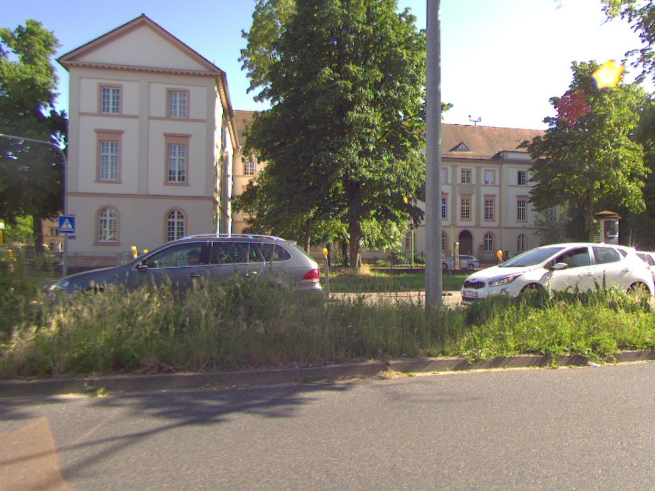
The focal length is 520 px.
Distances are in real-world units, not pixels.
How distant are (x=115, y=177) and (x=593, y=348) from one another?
32.6m

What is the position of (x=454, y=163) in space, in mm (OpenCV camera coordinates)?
(15576, -9655, 62229)

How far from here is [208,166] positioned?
3459cm

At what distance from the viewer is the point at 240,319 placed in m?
6.33

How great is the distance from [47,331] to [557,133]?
27.8m

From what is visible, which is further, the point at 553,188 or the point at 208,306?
the point at 553,188

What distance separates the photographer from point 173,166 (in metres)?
39.7

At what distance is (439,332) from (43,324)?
15.1ft

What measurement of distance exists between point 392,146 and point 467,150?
3729cm

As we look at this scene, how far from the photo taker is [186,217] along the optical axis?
34.4 metres

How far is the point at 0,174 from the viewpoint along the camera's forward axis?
1238 inches

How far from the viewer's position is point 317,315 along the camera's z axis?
6.47 metres

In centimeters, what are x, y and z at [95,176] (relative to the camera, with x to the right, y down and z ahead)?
(-1448, -418, 3377)

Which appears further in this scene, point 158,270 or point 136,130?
point 136,130

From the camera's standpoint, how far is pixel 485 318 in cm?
695

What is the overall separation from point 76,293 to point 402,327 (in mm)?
4160

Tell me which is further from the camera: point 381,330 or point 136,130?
point 136,130

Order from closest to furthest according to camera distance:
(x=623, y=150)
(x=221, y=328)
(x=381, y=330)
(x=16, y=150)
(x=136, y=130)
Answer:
(x=221, y=328) < (x=381, y=330) < (x=623, y=150) < (x=136, y=130) < (x=16, y=150)

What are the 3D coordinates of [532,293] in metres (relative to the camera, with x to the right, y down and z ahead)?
(3.23, 0.73, 7.92)

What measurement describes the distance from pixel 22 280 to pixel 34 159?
33.1 m

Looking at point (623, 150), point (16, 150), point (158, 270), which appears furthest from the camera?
point (16, 150)

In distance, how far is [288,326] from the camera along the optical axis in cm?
615

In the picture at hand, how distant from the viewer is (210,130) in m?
34.6
